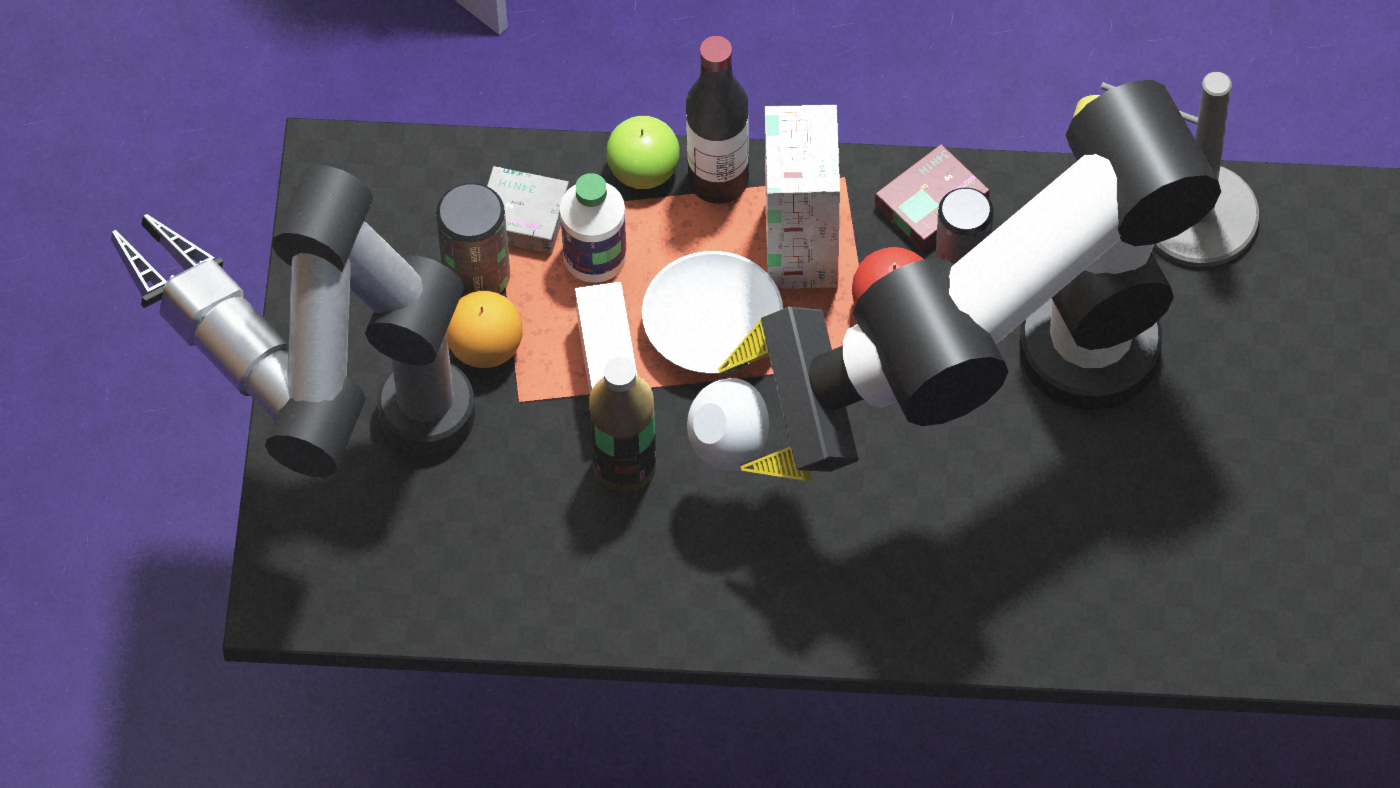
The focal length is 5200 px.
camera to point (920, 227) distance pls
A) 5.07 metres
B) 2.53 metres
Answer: A) 5.07 metres
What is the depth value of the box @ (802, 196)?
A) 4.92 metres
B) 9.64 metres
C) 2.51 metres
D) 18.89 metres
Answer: A) 4.92 metres
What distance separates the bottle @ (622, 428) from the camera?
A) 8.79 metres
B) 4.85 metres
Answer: B) 4.85 metres
